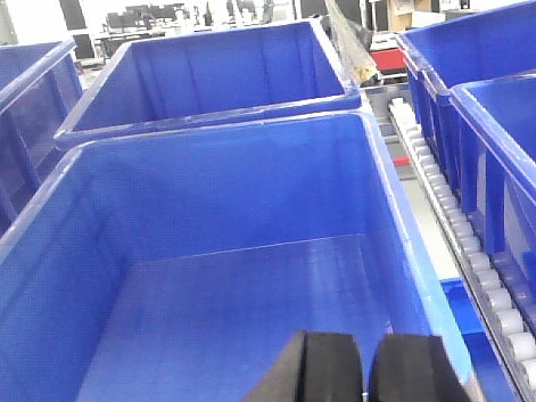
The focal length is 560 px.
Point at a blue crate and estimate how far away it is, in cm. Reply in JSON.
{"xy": [275, 71], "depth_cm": 105.7}
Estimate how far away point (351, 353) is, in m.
0.112
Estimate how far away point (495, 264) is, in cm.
63.8
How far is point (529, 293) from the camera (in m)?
0.532
